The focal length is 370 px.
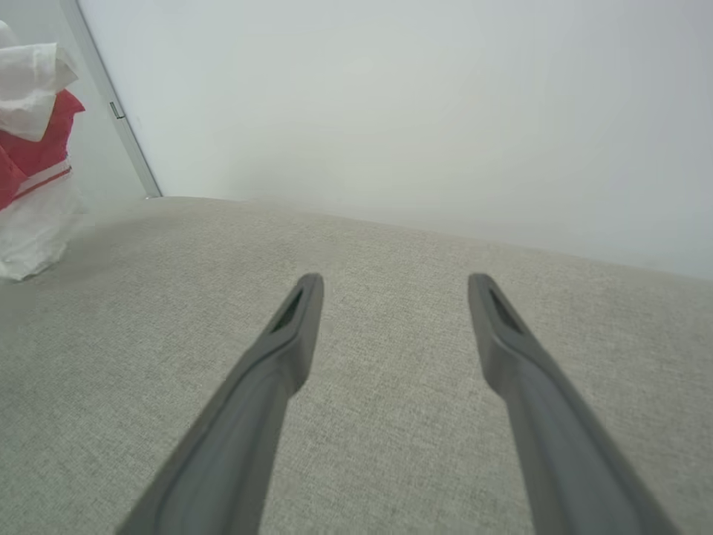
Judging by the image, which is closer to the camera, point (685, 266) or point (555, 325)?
point (555, 325)

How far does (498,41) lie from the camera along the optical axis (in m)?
0.422

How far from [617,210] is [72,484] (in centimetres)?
58.5

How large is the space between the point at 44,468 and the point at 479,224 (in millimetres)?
537

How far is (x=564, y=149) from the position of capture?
0.441 meters

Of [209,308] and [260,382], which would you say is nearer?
[260,382]

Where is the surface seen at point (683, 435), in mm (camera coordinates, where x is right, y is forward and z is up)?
(174, 173, -90)

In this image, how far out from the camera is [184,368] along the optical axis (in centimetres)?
26.3

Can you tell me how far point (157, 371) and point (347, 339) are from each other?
134mm

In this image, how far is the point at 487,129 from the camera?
18.85 inches

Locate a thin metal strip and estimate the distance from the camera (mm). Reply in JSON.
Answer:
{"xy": [111, 111], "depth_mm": 862}

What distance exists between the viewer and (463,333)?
25.6 centimetres

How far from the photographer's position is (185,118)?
78.5 cm

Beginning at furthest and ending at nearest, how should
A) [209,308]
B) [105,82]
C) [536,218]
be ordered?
1. [105,82]
2. [536,218]
3. [209,308]

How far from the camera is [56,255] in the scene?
0.429 meters

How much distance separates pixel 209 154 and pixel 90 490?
2.370ft

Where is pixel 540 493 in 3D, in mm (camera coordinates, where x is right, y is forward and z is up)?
(32, 59, -39)

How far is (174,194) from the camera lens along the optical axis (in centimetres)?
95.5
